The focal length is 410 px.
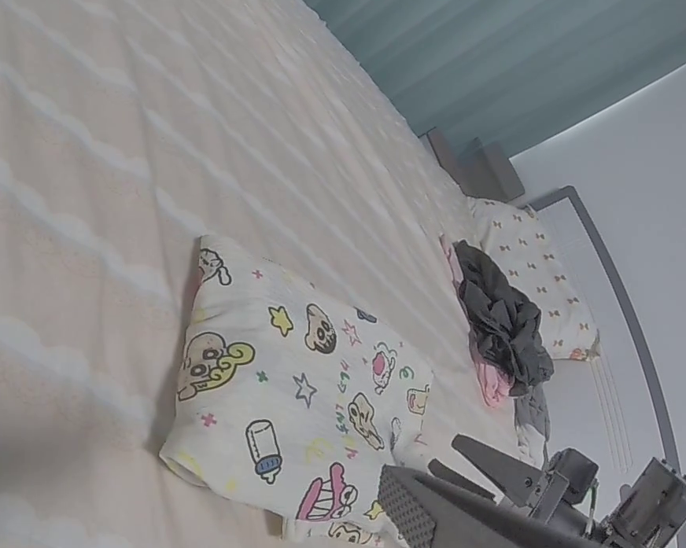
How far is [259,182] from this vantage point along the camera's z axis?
16.17 inches

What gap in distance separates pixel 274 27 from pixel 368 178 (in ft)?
1.088

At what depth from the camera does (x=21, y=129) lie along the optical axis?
7.44 inches

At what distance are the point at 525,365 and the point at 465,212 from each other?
2.339ft

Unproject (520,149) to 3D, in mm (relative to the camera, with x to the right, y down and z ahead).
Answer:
(922, -605, 2088)

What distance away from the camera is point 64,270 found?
185 mm

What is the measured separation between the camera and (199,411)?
0.194m

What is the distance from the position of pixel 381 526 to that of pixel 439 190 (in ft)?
3.759

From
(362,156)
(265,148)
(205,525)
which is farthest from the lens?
(362,156)

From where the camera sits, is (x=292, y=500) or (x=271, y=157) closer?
(x=292, y=500)

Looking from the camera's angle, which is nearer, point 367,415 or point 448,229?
point 367,415

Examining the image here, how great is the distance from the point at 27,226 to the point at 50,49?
0.167 meters

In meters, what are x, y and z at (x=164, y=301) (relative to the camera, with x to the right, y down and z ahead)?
(-0.112, 0.018, 0.242)

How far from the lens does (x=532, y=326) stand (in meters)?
0.984

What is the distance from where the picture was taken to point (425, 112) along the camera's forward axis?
71.23 inches

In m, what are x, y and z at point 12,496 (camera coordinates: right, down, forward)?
(-0.132, 0.100, 0.121)

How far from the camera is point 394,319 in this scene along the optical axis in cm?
57.7

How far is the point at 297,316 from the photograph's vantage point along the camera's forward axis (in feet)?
0.945

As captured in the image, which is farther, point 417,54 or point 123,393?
point 417,54

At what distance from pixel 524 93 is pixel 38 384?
6.826 ft

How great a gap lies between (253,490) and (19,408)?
0.130 m

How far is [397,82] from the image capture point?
1.648 meters

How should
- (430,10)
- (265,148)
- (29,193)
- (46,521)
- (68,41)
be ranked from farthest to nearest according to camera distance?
(430,10)
(265,148)
(68,41)
(29,193)
(46,521)
